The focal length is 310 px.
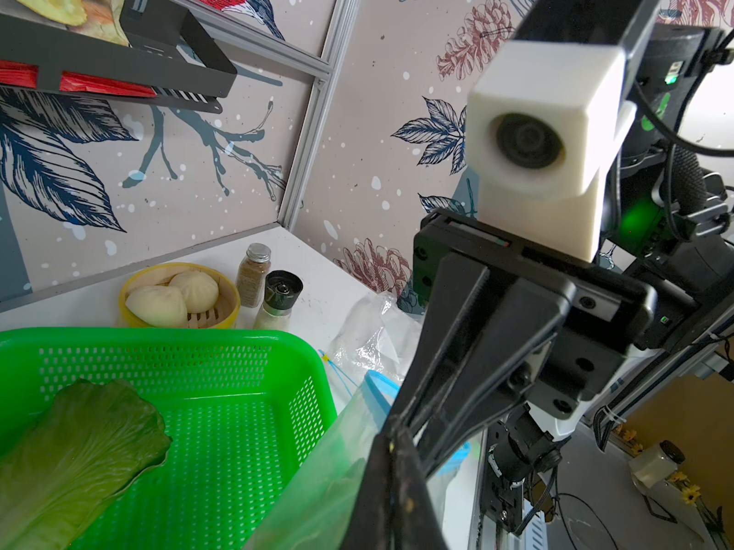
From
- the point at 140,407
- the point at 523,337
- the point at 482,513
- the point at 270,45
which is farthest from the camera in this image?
the point at 270,45

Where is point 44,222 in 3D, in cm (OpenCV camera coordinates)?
(-48.8, -7.6, 50.1)

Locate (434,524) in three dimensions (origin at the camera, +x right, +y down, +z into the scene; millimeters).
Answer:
(14, 47, 62)

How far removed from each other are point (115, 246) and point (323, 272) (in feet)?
1.391

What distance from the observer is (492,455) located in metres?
0.567

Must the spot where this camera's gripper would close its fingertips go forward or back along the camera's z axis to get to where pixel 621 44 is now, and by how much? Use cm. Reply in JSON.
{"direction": "back", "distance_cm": 3.1}

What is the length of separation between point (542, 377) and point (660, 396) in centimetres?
88.7

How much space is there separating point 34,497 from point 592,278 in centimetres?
41.3

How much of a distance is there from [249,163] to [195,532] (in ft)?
2.315

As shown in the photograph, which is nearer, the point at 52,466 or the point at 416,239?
the point at 416,239

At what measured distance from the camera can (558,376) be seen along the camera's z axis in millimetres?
138

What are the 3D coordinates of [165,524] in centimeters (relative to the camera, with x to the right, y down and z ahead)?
(-21.5, 25.0, 35.1)

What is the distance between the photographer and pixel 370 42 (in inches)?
28.85

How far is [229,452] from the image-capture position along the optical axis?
0.426m

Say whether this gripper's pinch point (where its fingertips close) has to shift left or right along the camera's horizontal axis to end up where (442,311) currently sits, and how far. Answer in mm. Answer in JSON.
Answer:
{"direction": "right", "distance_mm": 23}

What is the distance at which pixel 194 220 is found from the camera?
738 millimetres

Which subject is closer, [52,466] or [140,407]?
[52,466]

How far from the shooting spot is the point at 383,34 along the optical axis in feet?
2.341

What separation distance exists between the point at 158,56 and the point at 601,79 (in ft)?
1.391

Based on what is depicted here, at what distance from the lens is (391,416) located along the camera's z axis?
107mm

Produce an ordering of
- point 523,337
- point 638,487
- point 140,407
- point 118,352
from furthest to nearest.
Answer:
point 638,487 > point 118,352 > point 140,407 > point 523,337

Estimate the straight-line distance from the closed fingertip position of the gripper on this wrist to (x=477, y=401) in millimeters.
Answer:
34

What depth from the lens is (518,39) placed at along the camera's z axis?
3.06 inches

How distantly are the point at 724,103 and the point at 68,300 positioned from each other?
1156mm

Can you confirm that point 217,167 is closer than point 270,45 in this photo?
No

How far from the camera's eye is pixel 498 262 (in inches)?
4.92

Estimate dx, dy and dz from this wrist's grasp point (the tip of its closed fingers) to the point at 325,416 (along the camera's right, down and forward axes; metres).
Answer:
(-0.059, 0.125, 0.317)
